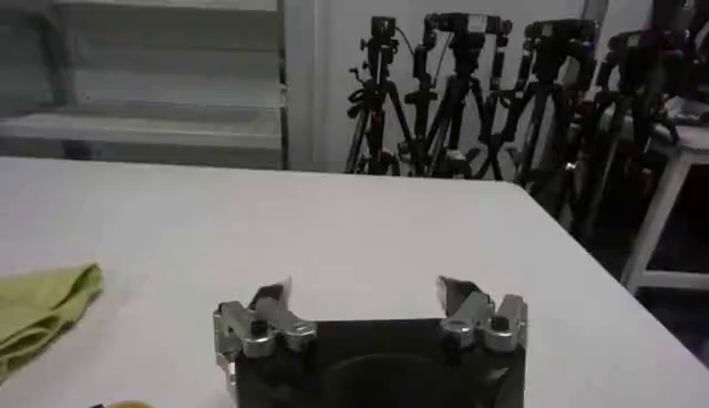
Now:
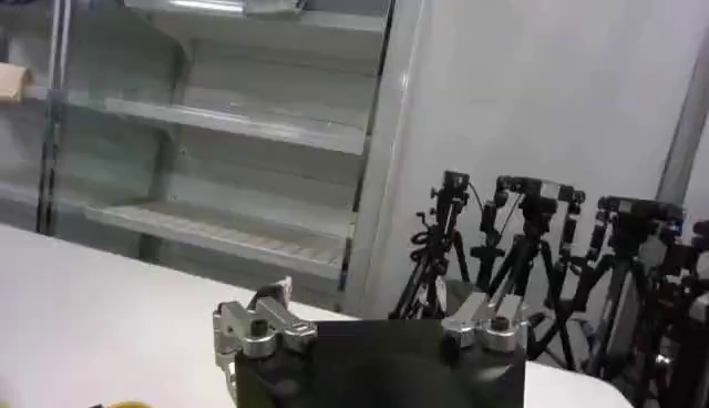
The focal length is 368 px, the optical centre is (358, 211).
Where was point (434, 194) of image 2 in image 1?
[364, 45]
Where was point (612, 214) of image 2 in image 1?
[536, 41]
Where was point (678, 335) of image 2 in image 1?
[588, 146]
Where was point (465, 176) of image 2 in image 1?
[392, 20]
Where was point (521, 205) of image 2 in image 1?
[451, 45]
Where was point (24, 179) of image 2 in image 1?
out of view
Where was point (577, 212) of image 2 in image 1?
[505, 44]
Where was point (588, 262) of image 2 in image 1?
[516, 93]
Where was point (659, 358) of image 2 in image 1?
[568, 166]
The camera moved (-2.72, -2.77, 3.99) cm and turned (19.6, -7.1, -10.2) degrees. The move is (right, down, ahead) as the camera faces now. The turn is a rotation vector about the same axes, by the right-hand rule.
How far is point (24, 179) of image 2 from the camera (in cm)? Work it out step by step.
In image 1: out of view, so can't triangulate
Estimated depth ~ 143.8 cm
